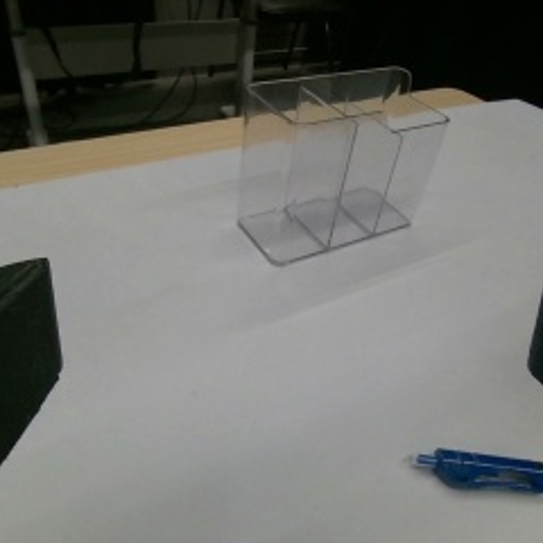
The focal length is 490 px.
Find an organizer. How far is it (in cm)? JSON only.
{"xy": [340, 130], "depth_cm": 27.9}
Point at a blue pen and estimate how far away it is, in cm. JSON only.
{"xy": [467, 469], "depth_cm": 22.4}
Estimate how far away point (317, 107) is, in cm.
33.2
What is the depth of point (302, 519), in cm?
20.8
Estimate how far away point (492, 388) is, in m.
0.270
